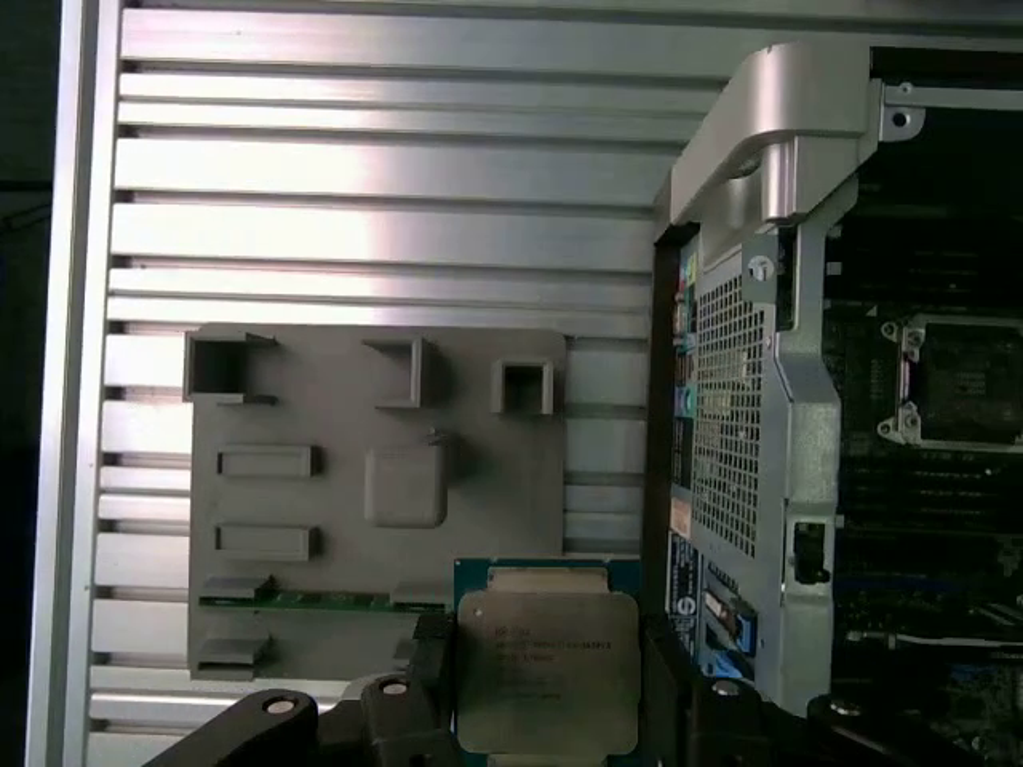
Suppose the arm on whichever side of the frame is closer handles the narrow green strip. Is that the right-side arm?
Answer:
No
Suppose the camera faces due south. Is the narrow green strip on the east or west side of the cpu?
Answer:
East
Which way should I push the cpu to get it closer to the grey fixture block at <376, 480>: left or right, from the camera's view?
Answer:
Left
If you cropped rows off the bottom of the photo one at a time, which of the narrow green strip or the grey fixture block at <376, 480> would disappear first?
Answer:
The narrow green strip
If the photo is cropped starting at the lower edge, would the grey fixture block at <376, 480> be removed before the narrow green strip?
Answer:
No
